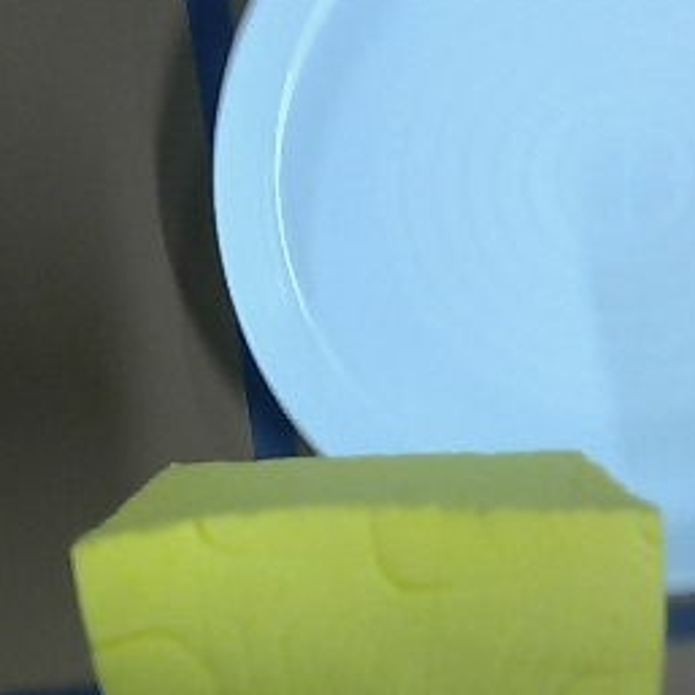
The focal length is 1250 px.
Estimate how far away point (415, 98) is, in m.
0.285
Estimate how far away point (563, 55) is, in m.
0.283
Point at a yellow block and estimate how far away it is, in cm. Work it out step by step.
Location: (374, 680)
Edge pixels: (101, 693), (661, 693)
Apparent size = 661 - 101 = 560 px
Real size: about 6.0 cm
Depth = focal length * real size / apparent size = 1250 * 6.0 / 560 = 13.4 cm
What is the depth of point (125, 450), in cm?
29.5
